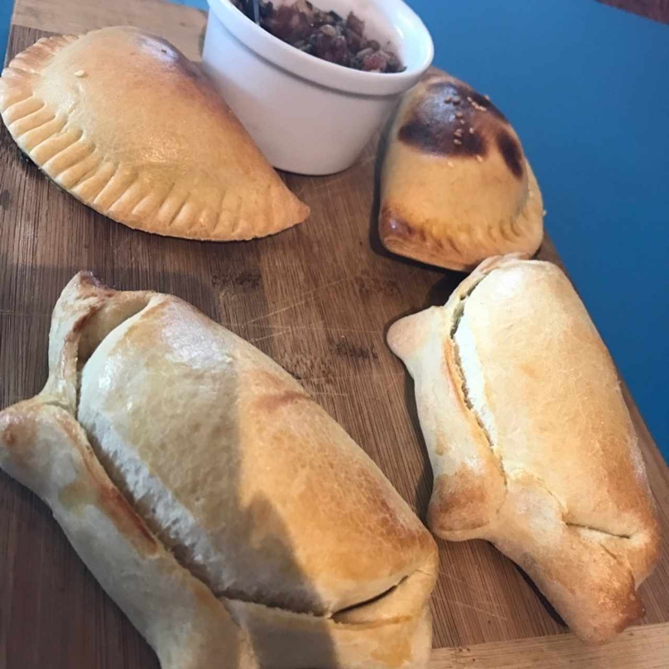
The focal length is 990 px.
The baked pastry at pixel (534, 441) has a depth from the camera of 34.1 cm.
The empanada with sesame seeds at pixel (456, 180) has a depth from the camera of 41.6 cm.
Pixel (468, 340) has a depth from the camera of 36.8 cm.
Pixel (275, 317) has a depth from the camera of 37.4 cm.
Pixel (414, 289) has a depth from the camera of 40.8 cm.
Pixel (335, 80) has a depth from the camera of 38.3 cm.
